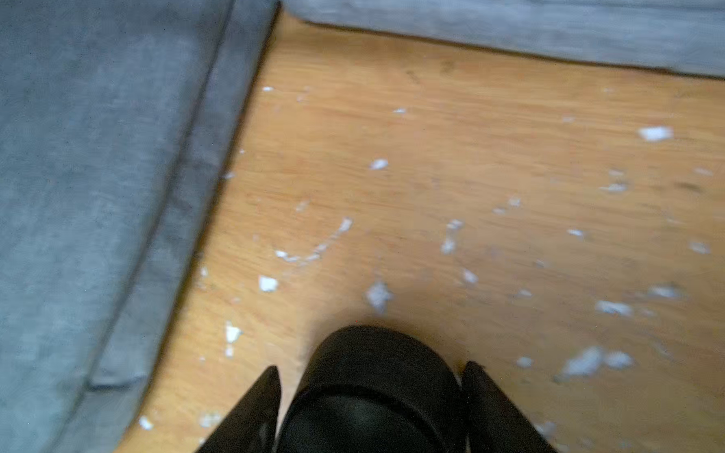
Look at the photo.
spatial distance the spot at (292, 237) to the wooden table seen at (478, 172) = 8.3 cm
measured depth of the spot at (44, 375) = 8.8 cm
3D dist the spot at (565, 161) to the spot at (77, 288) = 18.2 cm
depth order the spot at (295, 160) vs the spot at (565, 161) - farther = The spot at (295, 160)
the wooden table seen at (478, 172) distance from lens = 11.2 cm
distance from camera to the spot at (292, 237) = 12.2 cm
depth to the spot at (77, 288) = 9.2 cm
